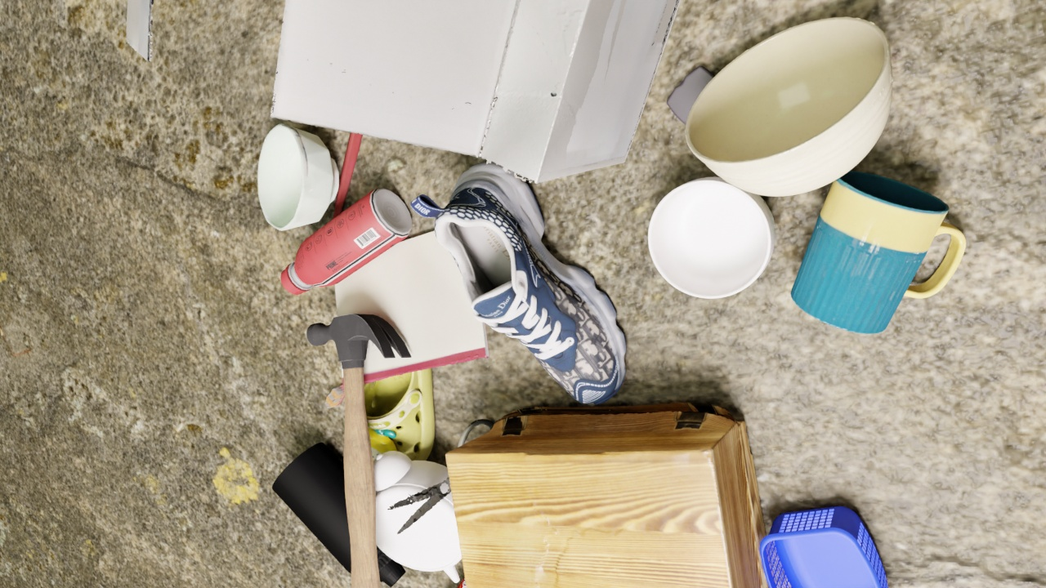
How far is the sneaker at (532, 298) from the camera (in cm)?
72.0
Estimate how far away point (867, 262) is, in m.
0.545
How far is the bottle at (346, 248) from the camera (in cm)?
85.2
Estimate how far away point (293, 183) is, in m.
0.820
